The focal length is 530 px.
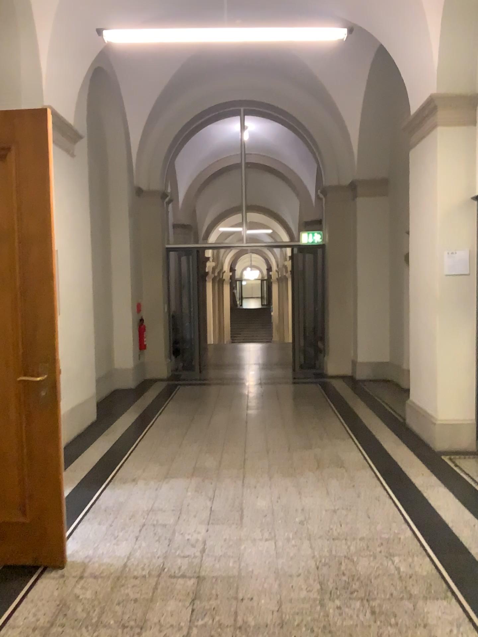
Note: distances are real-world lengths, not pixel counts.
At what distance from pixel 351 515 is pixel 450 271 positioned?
2.36 m

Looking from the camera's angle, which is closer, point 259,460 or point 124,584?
point 124,584

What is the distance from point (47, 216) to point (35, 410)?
99 cm

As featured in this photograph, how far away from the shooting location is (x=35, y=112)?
8.87ft

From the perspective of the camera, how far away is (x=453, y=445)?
4633mm

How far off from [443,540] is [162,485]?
1947mm

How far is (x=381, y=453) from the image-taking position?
4527mm

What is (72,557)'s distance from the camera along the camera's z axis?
9.48 ft

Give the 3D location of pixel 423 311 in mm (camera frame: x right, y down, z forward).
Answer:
(1635, -50, 4754)

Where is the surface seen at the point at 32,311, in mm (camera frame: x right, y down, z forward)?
(-1056, -28, 2709)

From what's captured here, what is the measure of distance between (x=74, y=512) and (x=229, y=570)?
1.24 meters

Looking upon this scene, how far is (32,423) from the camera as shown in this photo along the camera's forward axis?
2.76 metres

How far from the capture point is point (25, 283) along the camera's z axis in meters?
2.71

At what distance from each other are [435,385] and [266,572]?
8.53ft

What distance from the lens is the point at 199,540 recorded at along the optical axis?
3061mm

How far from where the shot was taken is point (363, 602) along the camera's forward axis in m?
2.44

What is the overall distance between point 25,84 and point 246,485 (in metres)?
3.72

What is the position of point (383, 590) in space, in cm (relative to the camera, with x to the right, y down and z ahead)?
(68, 130, 254)

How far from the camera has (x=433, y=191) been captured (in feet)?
15.2
